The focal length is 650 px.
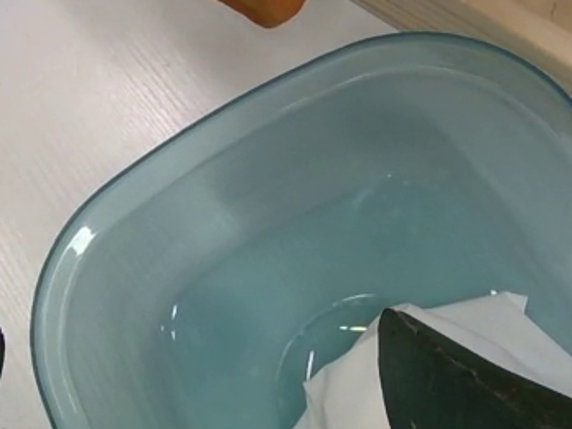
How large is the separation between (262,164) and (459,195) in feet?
0.37

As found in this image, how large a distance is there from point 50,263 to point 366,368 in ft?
0.49

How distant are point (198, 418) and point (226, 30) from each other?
0.23 m

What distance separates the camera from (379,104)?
0.30 m

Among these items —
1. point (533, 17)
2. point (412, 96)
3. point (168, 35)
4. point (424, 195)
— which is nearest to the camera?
point (412, 96)

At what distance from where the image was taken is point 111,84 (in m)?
0.39

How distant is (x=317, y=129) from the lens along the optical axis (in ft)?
1.00

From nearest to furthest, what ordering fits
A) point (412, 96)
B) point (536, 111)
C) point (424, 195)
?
point (536, 111) < point (412, 96) < point (424, 195)

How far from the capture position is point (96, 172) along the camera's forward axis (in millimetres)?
372

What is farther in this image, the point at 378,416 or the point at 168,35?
the point at 168,35

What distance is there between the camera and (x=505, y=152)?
31.3 cm

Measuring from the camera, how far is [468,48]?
28.3cm

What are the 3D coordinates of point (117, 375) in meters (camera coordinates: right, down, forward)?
(-0.082, 0.078, 0.308)

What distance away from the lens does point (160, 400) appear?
12.90 inches

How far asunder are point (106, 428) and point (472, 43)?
0.23m

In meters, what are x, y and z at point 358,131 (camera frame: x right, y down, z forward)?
(0.034, -0.039, 0.319)

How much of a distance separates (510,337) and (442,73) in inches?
4.93

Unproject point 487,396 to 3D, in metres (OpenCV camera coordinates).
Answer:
(0.028, 0.026, 0.095)

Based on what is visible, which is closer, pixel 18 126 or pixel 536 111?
pixel 536 111

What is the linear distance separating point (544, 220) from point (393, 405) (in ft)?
0.74

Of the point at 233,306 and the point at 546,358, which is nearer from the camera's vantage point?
the point at 546,358

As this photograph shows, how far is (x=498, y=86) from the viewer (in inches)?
11.01

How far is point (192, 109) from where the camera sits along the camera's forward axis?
1.249ft
